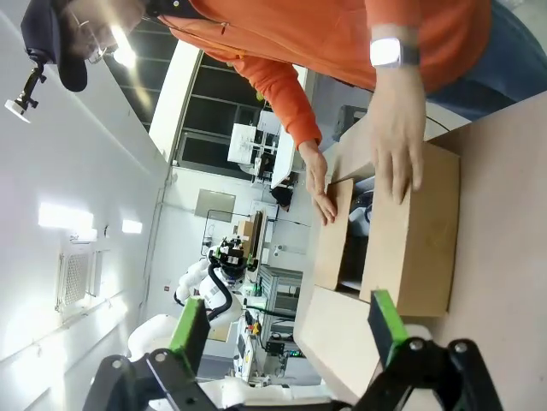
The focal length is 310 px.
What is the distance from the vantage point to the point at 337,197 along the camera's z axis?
2.282 feet

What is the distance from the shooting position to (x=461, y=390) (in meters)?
0.072

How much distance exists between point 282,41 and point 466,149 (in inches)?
13.56

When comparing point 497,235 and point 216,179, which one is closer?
point 497,235

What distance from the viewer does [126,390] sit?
8.6 cm

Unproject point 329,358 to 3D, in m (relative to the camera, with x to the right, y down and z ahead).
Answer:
(0.098, 0.259, 0.505)

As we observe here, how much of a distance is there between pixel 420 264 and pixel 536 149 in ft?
0.721

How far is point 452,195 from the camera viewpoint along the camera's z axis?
1.348 ft

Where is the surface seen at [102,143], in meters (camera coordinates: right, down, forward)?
(-1.609, -0.647, 2.559)

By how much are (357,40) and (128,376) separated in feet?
1.693

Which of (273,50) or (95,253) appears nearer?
(273,50)

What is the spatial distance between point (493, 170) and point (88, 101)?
2699 millimetres

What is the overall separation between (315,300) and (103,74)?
262.4cm

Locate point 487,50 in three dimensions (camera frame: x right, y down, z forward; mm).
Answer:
(411, -312, 438)

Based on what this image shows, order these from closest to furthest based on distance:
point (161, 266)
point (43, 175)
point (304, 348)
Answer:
1. point (304, 348)
2. point (43, 175)
3. point (161, 266)

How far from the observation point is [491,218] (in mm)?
346

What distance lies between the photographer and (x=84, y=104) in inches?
81.81

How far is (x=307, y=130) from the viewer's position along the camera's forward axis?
2.310 ft

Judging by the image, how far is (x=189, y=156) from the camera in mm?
5015

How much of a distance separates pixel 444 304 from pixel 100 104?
2.843 m

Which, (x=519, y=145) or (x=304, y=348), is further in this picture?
(x=304, y=348)

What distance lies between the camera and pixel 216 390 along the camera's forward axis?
2.916ft

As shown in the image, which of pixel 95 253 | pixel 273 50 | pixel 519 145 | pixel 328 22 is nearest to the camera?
pixel 519 145
